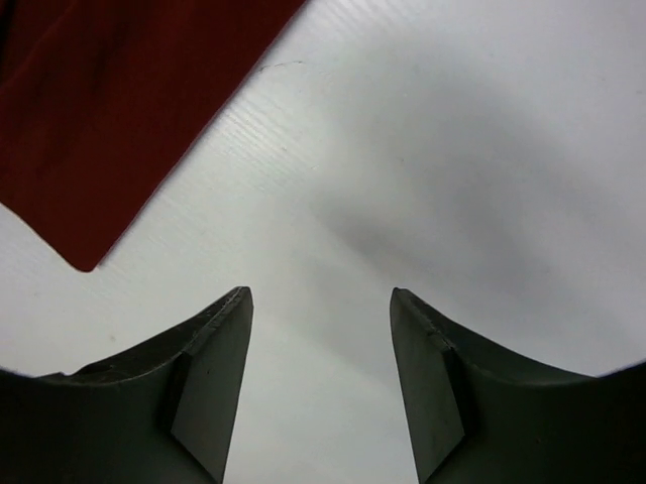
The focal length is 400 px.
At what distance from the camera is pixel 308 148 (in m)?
0.19

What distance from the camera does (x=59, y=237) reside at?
222 millimetres

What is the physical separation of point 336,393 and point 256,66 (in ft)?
0.64

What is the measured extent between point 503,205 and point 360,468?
8.25 inches

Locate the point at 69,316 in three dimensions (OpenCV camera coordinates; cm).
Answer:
(-16.0, 4.9, 25.2)

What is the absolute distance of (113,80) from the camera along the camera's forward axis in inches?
6.96

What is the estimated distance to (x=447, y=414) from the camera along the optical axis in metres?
0.08

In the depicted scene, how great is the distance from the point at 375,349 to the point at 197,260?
0.375 feet

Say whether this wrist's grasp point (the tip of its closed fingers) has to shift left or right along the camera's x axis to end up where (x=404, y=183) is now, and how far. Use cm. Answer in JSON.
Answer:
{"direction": "right", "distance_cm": 4.0}

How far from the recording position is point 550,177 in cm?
17.8

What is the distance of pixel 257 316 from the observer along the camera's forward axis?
0.23m

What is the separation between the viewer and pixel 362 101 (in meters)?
0.17

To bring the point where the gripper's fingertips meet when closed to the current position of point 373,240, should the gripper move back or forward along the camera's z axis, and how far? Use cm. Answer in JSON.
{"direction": "forward", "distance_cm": 5.4}

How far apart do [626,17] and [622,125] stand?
1.62 inches

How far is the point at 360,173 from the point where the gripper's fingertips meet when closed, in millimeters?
68

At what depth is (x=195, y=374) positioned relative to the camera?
0.283 feet

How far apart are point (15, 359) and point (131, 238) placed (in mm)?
149

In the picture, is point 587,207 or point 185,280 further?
point 185,280

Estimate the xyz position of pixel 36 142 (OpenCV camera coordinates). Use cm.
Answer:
(-14.2, -4.9, 19.7)

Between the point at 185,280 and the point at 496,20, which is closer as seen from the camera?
the point at 496,20

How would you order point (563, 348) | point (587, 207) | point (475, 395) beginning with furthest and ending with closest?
point (563, 348) → point (587, 207) → point (475, 395)

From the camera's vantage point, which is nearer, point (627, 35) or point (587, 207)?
point (627, 35)

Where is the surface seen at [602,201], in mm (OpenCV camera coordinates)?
(129, -18, 180)

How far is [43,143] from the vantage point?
7.74 inches

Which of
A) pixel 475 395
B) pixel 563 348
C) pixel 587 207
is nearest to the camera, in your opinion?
pixel 475 395

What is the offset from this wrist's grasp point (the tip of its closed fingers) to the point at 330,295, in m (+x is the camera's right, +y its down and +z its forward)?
(0.006, 0.010, 0.071)

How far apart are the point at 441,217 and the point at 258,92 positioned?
104 millimetres
